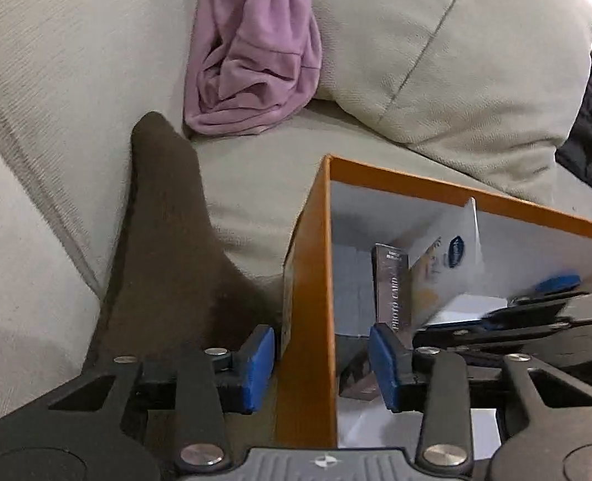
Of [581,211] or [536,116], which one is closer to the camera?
[536,116]

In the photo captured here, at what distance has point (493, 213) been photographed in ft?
0.754

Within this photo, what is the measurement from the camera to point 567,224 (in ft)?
0.777

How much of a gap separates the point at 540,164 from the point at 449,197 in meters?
0.262

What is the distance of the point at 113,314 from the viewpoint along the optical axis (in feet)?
0.733

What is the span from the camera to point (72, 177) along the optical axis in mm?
221

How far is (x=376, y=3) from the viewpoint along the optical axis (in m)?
0.358

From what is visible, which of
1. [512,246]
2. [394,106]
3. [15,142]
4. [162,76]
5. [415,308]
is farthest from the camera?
[394,106]

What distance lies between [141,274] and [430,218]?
0.175 meters

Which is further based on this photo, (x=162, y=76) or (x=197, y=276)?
(x=162, y=76)

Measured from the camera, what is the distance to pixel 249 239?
12.16 inches

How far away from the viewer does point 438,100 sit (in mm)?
378

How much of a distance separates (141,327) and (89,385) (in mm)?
141

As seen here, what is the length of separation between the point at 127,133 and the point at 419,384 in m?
0.257

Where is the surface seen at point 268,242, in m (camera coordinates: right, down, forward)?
(-0.020, 0.001, 0.309)

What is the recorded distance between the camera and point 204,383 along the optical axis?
0.287ft

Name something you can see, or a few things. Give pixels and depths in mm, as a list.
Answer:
- sofa (18, 32): 159 mm

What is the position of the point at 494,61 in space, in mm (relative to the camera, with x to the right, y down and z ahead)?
(207, -192, 374)
